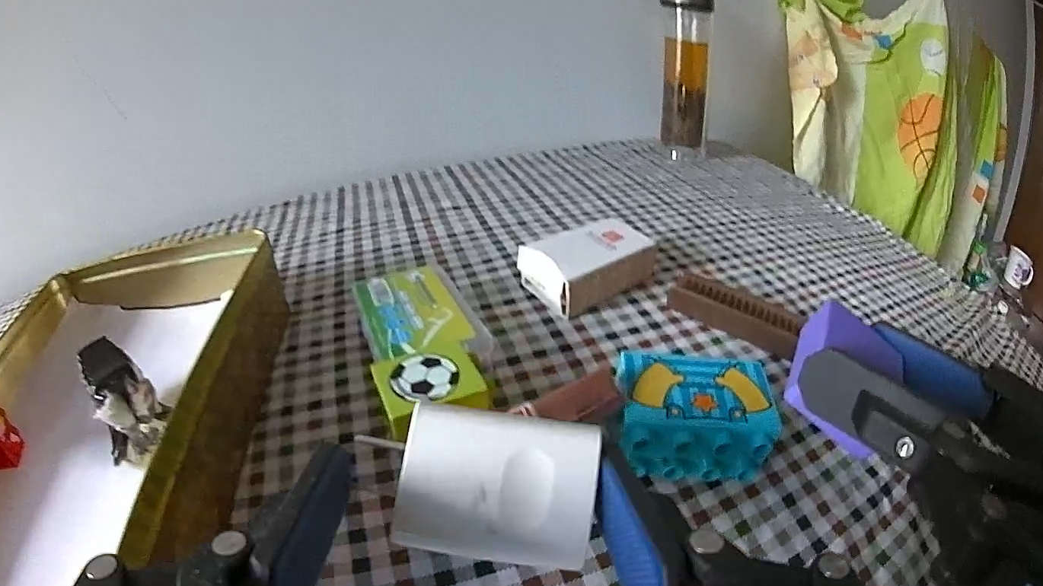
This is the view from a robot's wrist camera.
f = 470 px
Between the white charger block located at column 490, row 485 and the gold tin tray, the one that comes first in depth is the white charger block.
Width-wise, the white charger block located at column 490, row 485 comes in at 45 mm.
